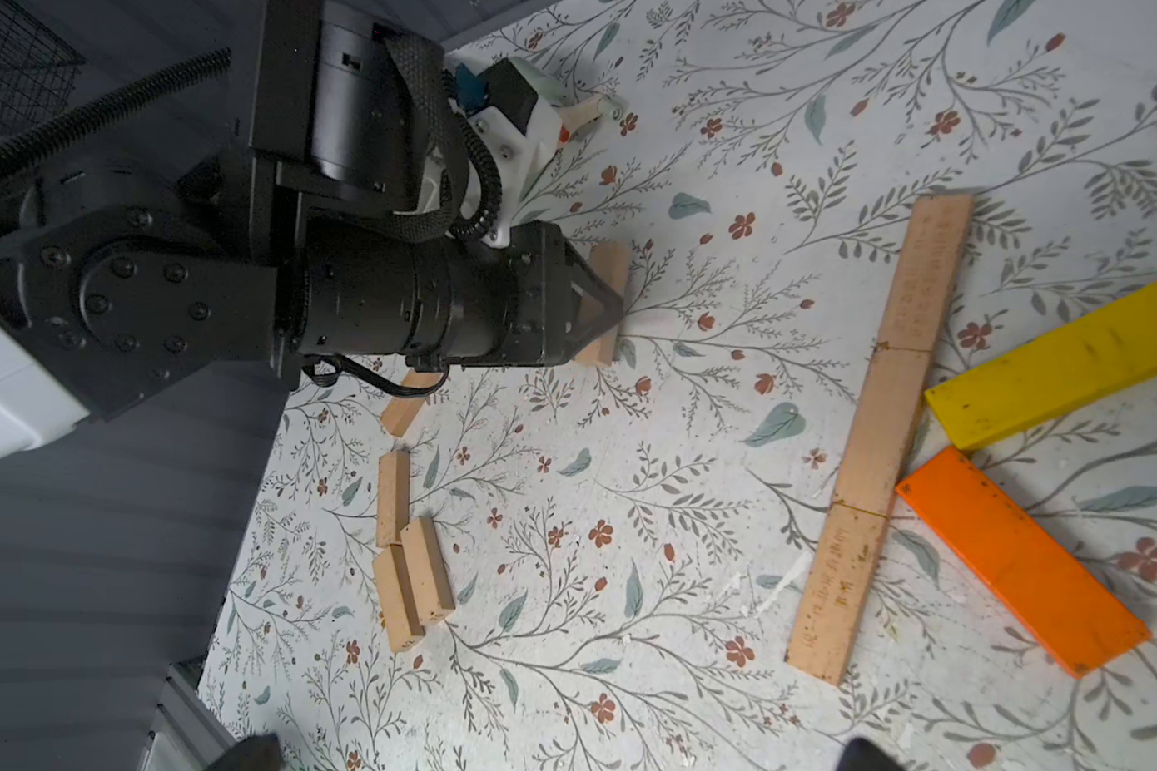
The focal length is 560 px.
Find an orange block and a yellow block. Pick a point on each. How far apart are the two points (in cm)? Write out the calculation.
Orange block: pixel (1004, 546), depth ≈ 22.8 cm
Yellow block: pixel (1154, 330), depth ≈ 21.7 cm
Difference in the image plane ≈ 9.4 cm
Depth difference = 22.8 − 21.7 = 1.1 cm
Distance = √(difference in the image plane² + depth difference²) = √(9.4² + 1.1²) = 9.5 cm
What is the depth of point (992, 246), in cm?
26.9
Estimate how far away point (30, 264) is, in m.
0.161
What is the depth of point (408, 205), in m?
0.215
